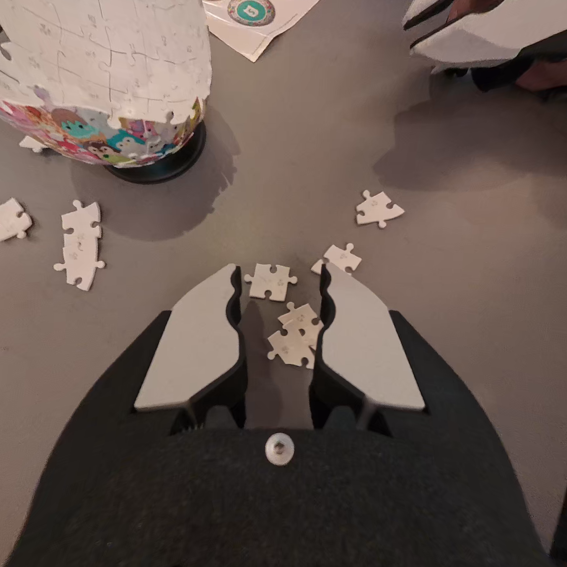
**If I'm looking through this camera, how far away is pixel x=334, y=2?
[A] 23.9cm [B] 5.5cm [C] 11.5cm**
A

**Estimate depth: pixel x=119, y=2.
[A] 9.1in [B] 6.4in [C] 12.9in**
B

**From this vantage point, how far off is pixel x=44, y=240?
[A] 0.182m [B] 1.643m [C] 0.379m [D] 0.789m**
A

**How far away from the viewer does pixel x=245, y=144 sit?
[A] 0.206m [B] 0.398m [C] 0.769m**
A

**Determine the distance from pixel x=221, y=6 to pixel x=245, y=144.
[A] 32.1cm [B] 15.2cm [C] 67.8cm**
B

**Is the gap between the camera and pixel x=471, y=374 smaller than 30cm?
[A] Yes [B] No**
A

